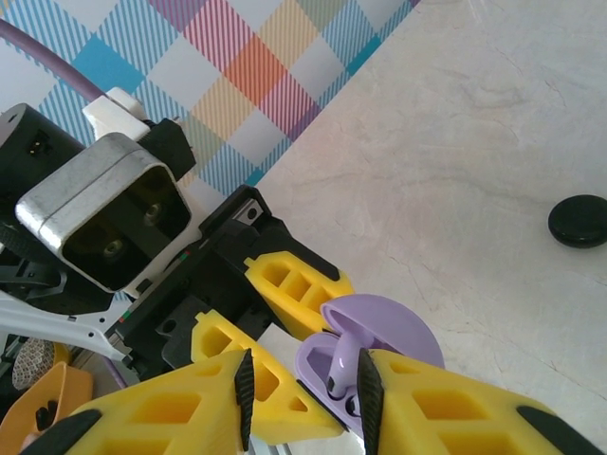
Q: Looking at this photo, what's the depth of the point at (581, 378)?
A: 28.2 centimetres.
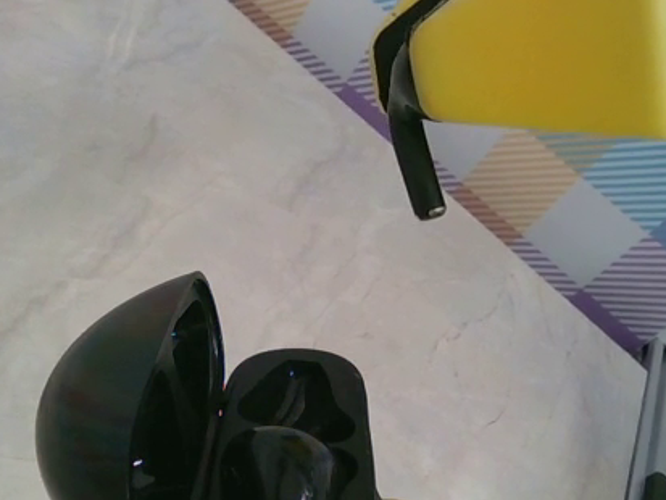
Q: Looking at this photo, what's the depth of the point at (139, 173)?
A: 43.8 centimetres.
